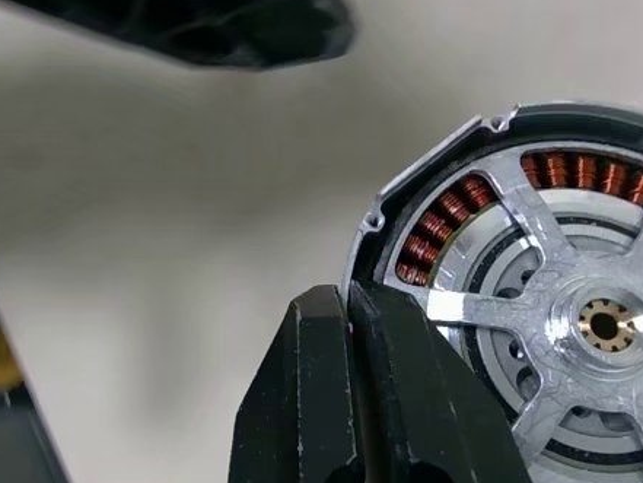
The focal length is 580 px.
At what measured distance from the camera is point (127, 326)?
0.14 metres

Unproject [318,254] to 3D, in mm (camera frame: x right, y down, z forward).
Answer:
(-1, 3, 146)

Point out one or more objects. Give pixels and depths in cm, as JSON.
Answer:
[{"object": "spoked rotor", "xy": [605, 323], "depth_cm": 9.4}]

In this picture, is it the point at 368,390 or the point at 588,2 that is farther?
the point at 588,2

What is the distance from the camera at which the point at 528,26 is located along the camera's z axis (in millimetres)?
163

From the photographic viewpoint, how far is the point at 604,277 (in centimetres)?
9.6

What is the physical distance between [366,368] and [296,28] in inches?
2.11

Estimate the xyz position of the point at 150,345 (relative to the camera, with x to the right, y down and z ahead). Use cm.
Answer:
(-4.3, 2.6, 14.0)

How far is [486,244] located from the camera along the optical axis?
10.2cm

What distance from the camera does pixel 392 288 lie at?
0.10 meters

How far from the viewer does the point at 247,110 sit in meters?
0.16

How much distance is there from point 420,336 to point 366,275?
2.5cm

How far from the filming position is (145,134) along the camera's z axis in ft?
0.52

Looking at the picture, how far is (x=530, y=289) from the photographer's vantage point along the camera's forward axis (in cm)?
9.6

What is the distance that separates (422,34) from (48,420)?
0.14 m

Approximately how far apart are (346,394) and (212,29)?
2.36 inches

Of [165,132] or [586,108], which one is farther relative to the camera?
[165,132]

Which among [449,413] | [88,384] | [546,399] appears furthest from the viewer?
[88,384]
